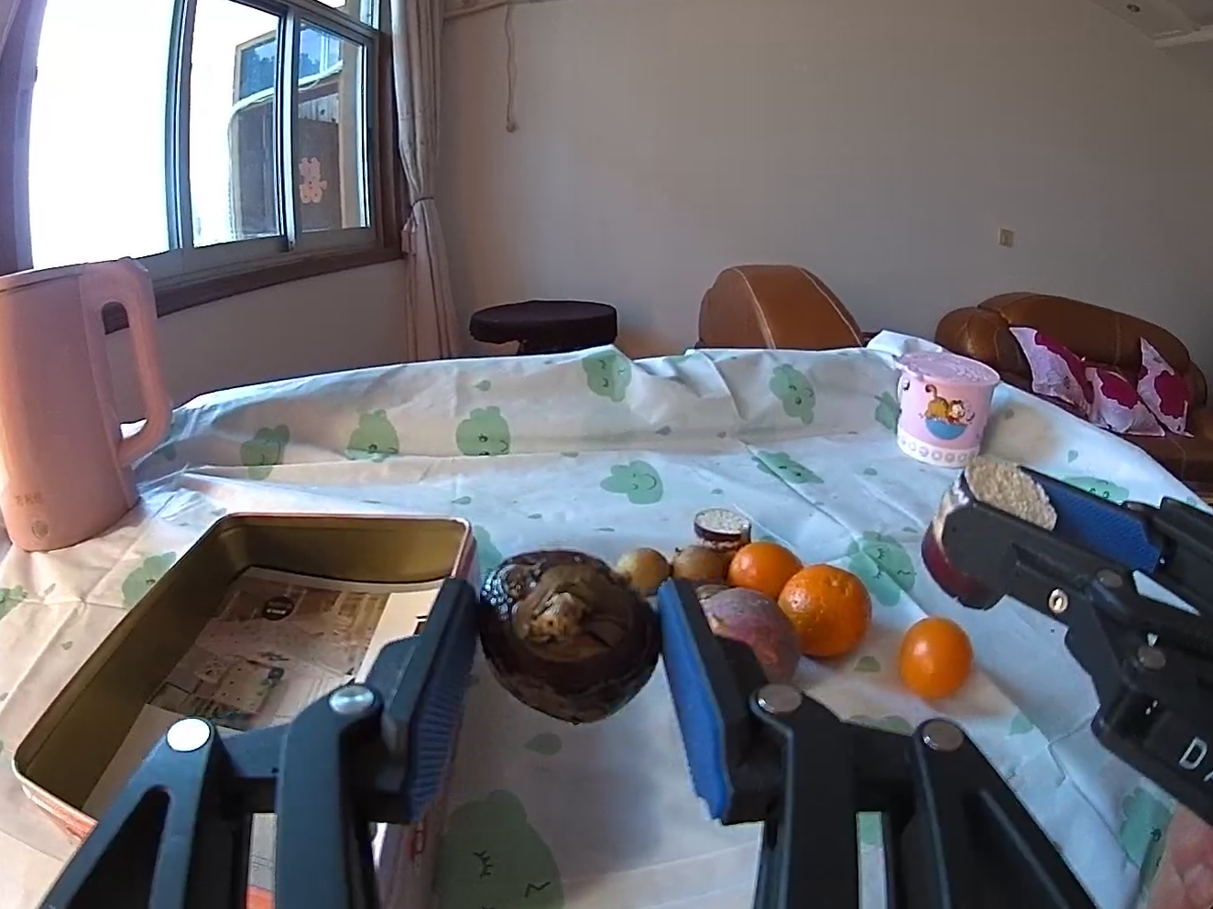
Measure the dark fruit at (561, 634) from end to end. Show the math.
True span ≈ 3.4 cm
Opposite edges: (507, 689), (621, 575)
Span in the image = √((621 − 507)² + (689 − 575)²) = 161 px
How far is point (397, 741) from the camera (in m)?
0.070
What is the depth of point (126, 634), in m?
0.180
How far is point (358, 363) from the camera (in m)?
2.040
